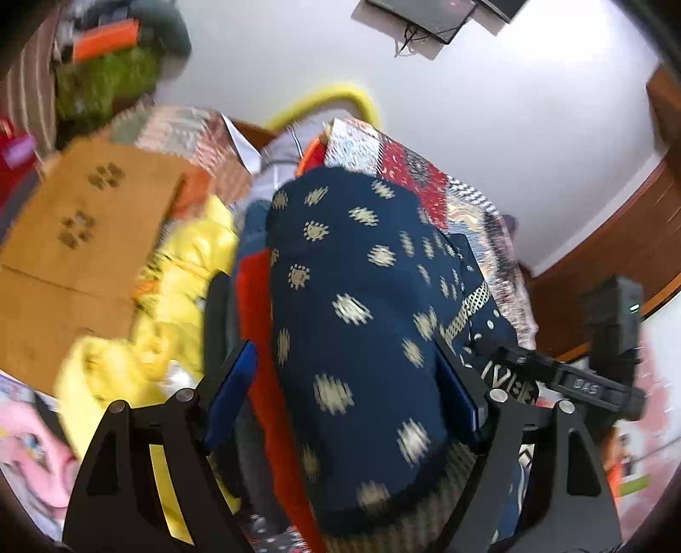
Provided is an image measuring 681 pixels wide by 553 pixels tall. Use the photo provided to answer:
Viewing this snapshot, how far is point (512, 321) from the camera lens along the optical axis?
21.43 inches

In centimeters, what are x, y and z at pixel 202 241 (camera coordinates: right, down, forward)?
(-19.6, -4.7, 33.4)

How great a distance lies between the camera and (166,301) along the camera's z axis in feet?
0.824

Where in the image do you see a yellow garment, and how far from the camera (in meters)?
[183, 277], 0.288 meters

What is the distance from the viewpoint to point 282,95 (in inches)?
39.43

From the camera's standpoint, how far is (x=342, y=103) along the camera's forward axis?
102.5cm

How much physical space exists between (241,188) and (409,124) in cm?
96.7

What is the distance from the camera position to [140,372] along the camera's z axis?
19.4cm

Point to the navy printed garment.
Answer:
[357,323]

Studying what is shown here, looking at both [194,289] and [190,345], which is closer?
[190,345]

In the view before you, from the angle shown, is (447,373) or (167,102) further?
(167,102)

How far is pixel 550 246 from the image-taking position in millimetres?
1704

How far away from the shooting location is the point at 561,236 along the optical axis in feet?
5.220

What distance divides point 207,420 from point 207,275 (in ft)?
0.903

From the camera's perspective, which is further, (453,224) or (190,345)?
(453,224)

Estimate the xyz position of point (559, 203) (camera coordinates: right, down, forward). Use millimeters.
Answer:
(1589, -512, 1336)

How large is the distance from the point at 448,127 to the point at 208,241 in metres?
1.264

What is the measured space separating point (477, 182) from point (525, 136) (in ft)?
1.428

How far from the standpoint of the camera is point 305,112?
1.066 m
